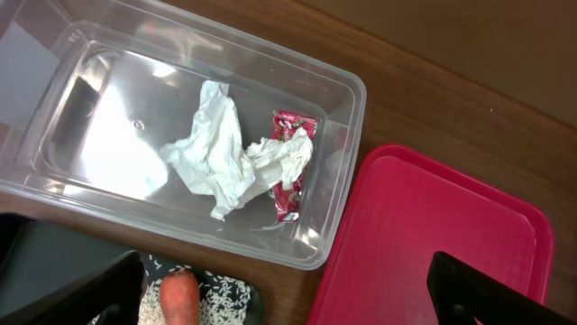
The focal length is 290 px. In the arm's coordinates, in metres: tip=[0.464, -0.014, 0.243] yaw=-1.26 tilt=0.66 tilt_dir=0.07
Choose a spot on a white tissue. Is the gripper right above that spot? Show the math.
White tissue: at (227, 172)
Where the gripper would land: (247, 230)
Gap right in the picture: about -0.024 m
Gap up in the picture: about 0.060 m
Picture right, in the arm's axes = (cos(yaw), sin(yaw)) = (cos(-1.26), sin(-1.26)) = (0.306, -0.952)
Picture up, in the arm's axes = (-sin(yaw), cos(yaw)) = (0.952, 0.306)
Move = gap right * picture right + gap up * picture up = -0.024 * (0.306, -0.952) + 0.060 * (0.952, 0.306) = (0.050, 0.041) m
Target = tip + move = (0.464, -0.014) + (0.050, 0.041) = (0.514, 0.027) m
Distance to move = sqrt(0.050^2 + 0.041^2) = 0.065 m
Lined up (within 0.02 m)? 0.065 >= 0.02, so no
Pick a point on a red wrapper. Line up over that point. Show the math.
Red wrapper: at (289, 121)
Where the gripper would land: (247, 230)
Gap right in the picture: about 0.045 m
Gap up in the picture: about 0.127 m
Picture right, in the arm's axes = (cos(yaw), sin(yaw)) = (cos(-1.26), sin(-1.26)) = (0.306, -0.952)
Picture up, in the arm's axes = (-sin(yaw), cos(yaw)) = (0.952, 0.306)
Move = gap right * picture right + gap up * picture up = 0.045 * (0.306, -0.952) + 0.127 * (0.952, 0.306) = (0.135, -0.004) m
Target = tip + move = (0.464, -0.014) + (0.135, -0.004) = (0.599, -0.018) m
Distance to move = sqrt(0.135^2 + (-0.004)^2) = 0.135 m
Already lined up (within 0.02 m)? 0.135 >= 0.02, so no
